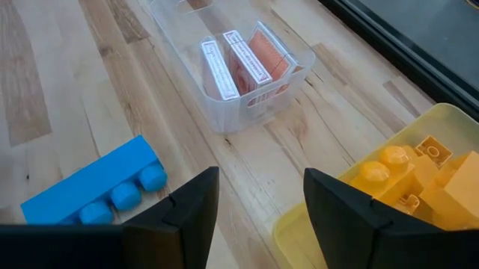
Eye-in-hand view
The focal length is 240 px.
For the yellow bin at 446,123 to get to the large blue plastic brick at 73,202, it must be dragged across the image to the left.
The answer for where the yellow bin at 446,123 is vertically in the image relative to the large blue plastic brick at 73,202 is up.
